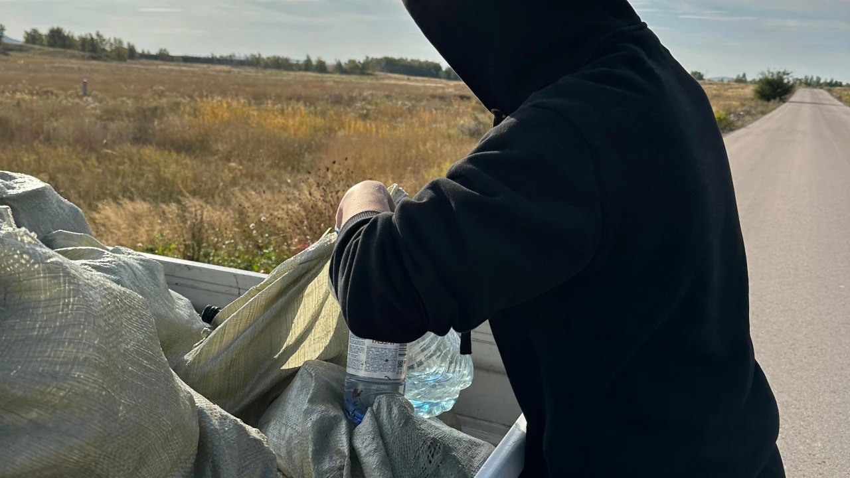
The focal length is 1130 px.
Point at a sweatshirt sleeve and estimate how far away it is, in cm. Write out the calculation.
Position in the image: (473, 235)
Endpoints: (342, 314), (592, 163)
Size in the image = √((592 − 342)² + (314 − 163)²) = 292 px
True size ≈ 33.8 cm
Depth = focal length × true size / size in the image = 1130 × 33.8 / 292 = 130.8 cm
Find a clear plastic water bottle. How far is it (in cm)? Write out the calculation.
Position in the image: (372, 374)
Endpoints: (348, 419), (388, 342)
Size in the image = √((388 − 348)² + (419 − 342)²) = 87 px
True size ≈ 13.8 cm
Depth = focal length × true size / size in the image = 1130 × 13.8 / 87 = 179.2 cm
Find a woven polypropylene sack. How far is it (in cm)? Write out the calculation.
Position in the image: (372, 439)
Endpoints: (263, 416), (485, 460)
Size in the image = √((485 − 263)² + (460 − 416)²) = 226 px
True size ≈ 33.5 cm
Depth = focal length × true size / size in the image = 1130 × 33.5 / 226 = 167.5 cm
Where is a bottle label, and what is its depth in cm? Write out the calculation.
Position in the image: (376, 359)
Endpoints: (348, 352), (406, 365)
Size in the image = √((406 − 348)² + (365 − 352)²) = 59 px
True size ≈ 9.3 cm
Depth = focal length × true size / size in the image = 1130 × 9.3 / 59 = 178.1 cm
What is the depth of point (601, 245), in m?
1.348
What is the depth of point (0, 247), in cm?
147.7
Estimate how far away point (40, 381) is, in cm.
141.7
